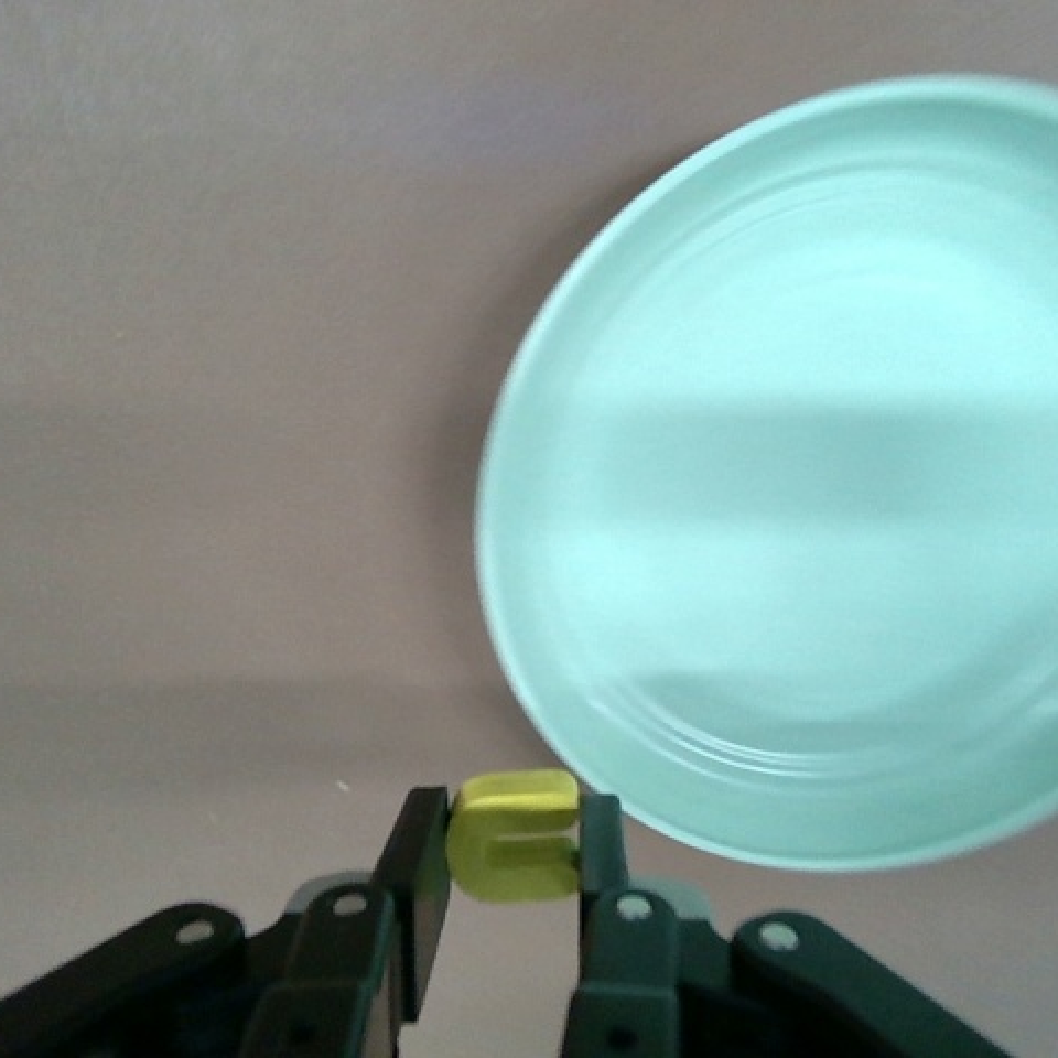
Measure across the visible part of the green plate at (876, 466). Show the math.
Real size ≈ 19.9 cm
Edges: (873, 84), (873, 867)
Size in pixels = 867 − 84 = 783 px
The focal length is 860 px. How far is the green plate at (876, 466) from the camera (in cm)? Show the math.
Depth = focal length × real size ÷ size in pixels = 860 × 19.9 ÷ 783 = 21.9 cm
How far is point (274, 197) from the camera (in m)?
0.20
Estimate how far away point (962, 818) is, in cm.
24.2
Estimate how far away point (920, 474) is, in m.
0.23
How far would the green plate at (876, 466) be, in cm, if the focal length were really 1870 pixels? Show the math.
Depth = focal length × real size ÷ size in pixels = 1870 × 19.9 ÷ 783 = 47.5 cm
